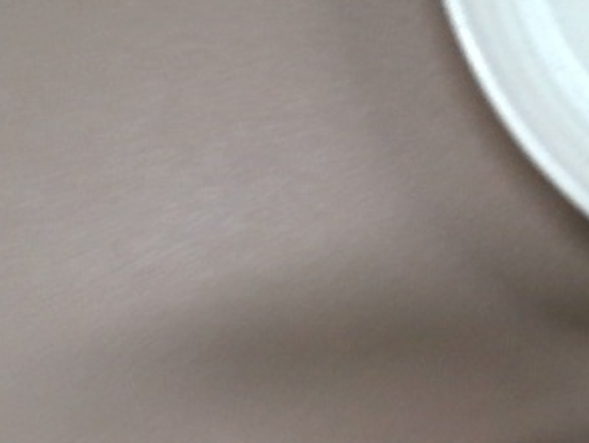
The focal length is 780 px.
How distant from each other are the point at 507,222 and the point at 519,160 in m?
0.01

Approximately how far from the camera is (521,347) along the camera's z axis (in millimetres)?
190

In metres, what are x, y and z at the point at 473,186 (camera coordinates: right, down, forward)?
(0.044, -0.008, 0.193)

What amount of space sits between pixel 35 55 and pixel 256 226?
68 millimetres

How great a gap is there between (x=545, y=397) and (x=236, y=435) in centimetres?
7.8

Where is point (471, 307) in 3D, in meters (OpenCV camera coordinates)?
(0.044, 0.021, 0.191)

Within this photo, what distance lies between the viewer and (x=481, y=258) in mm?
192

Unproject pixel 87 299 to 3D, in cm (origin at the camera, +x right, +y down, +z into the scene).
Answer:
(-5.2, 1.9, 19.4)

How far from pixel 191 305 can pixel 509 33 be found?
9.7 cm

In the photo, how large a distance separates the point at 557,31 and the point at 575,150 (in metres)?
0.03

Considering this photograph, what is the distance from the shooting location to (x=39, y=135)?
196 millimetres

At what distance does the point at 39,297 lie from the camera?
194mm

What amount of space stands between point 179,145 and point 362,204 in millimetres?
47

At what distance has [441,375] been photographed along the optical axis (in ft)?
0.62

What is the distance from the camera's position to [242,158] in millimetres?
195

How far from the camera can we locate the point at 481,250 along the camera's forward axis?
192 millimetres

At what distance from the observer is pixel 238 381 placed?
191 millimetres

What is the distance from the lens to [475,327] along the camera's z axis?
0.627 ft
